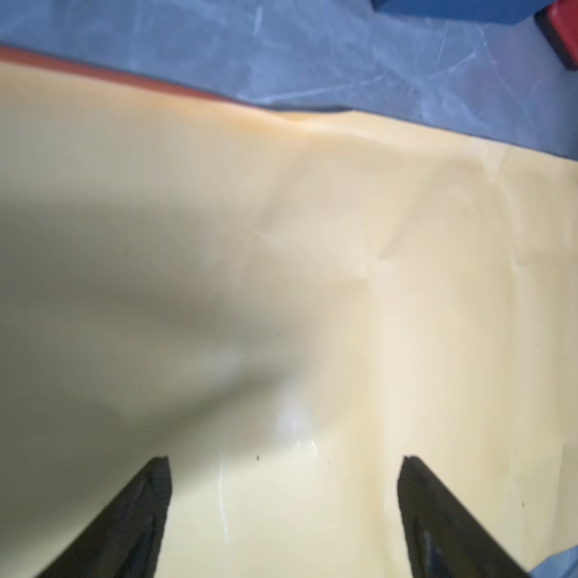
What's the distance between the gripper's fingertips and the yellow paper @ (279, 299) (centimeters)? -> 6.0 cm away.
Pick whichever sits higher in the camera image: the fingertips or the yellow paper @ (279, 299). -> In the camera image, the yellow paper @ (279, 299) appears higher than the fingertips.
